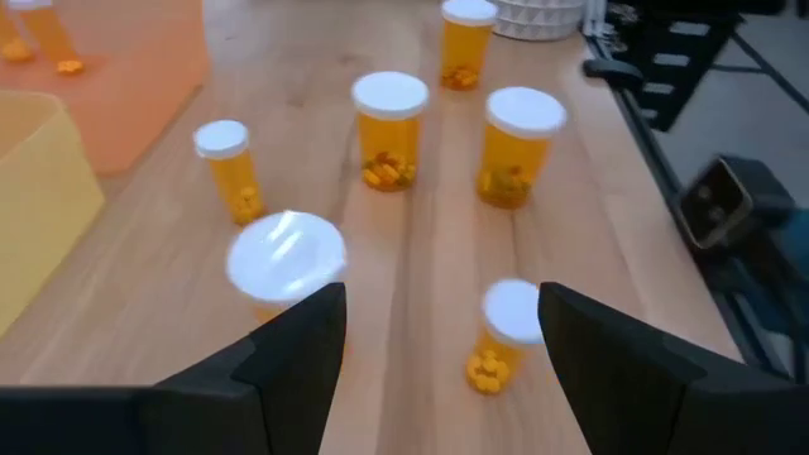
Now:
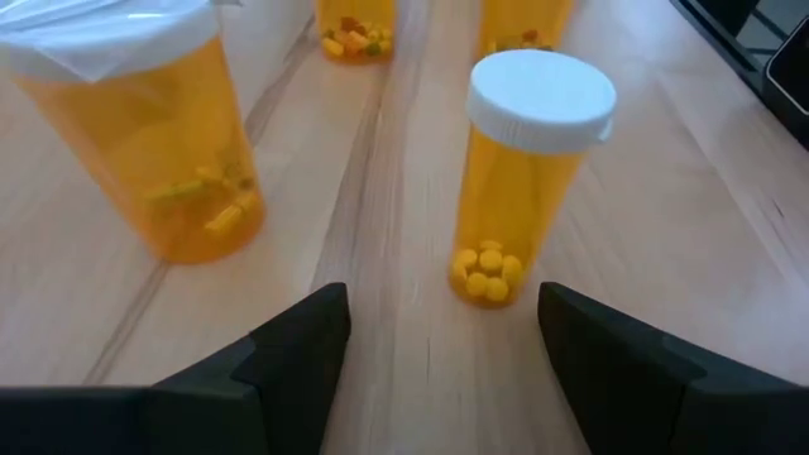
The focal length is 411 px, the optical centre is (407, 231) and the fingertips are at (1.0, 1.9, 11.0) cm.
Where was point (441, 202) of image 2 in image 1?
[457, 317]
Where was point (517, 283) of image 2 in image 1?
[504, 381]
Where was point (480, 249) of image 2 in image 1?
[484, 356]
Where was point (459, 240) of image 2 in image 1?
[471, 349]
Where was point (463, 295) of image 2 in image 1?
[474, 387]
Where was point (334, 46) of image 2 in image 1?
[373, 177]
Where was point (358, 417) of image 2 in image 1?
out of view
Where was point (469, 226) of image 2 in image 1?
[478, 341]
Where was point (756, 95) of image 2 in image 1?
[673, 217]
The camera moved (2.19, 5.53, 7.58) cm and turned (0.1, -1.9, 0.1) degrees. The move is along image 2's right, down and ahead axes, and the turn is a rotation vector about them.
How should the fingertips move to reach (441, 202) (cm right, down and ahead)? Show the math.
Same point in image 1: (457, 317)
Lens distortion: small
With the camera's turn undone = (457, 317) rotated by (-0.1, 1.9, -0.1) degrees = (471, 318)
Shift in y = 318 - 202 = 116 px
Pixels from centre = 318 - 231 = 87 px
Depth = (focal length × move down - pixels from centre × move ahead) / shift = (411 × 5.53 - 87 × 7.58) / 116 = (2272.83 - 659.46) / 116 = 1613.37 / 116 = 13.9 cm
Right of the camera = (x - centre x) × depth / focal length = (441 - 407) × 13.9 / 411 = 1.1 cm
Down from the camera = (y - centre y) × depth / focal length = (202 - 231) × 13.9 / 411 = -1.0 cm
From the fingertips = (right, down, depth) - fingertips = (1.1, -1.0, 13.9) - (1.0, 1.9, 11.0) = (0.1, -2.9, 2.9) cm
Between the fingers? no
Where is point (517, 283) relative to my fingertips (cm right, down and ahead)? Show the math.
Same point in image 1: (504, 381)
Lens distortion: small
With the camera's turn undone = (504, 381) rotated by (-0.1, 1.9, -0.1) degrees = (519, 383)
Shift in y = 383 - 283 = 100 px
Pixels from centre = 383 - 231 = 152 px
Depth = (focal length × move down - pixels from centre × move ahead) / shift = (411 × 5.53 - 152 × 7.58) / 100 = (2272.83 - 1152.16) / 100 = 1120.67 / 100 = 11.2 cm
Right of the camera = (x - centre x) × depth / focal length = (517 - 407) × 11.2 / 411 = 3.0 cm
Down from the camera = (y - centre y) × depth / focal length = (283 - 231) × 11.2 / 411 = 1.4 cm
From the fingertips = (right, down, depth) - fingertips = (3.0, 1.4, 11.2) - (1.0, 1.9, 11.0) = (2.0, -0.5, 0.2) cm
Between the fingers? yes
